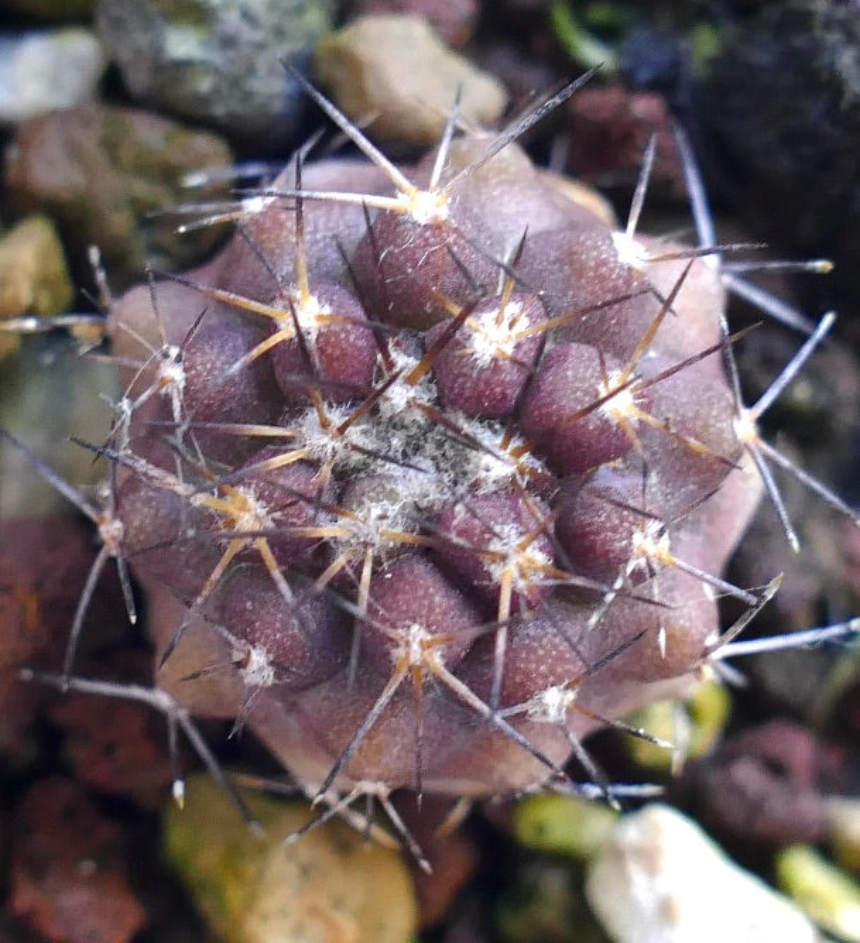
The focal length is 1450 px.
Say which is more distant from the camera: the surface at column 847, row 465 or the surface at column 271, row 531. Answer in a sentence. The surface at column 847, row 465 is the farther one.
Where along the depth axis is the pebble at column 403, row 79, counting from the camera? (in centimeters) Tell me briefly. 7.7 centimeters, roughly.
what depth is the globular cactus at column 428, row 473 at
(in centimeters) Tell me briefly. Around 5.9 centimeters.
Please tell me the depth of the surface at column 26, row 751 as seen from the camera. (in centimeters) Answer in a sentence. It's 7.5 centimeters away.
Please verify whether the lens is less than 6 centimeters from the surface at column 701, row 791. Reply YES or NO. NO
Can you estimate how far the surface at column 271, row 531 is from the globular cactus at column 428, row 473? (in centimeters) Tell me briefly. 0.7 centimeters or so.
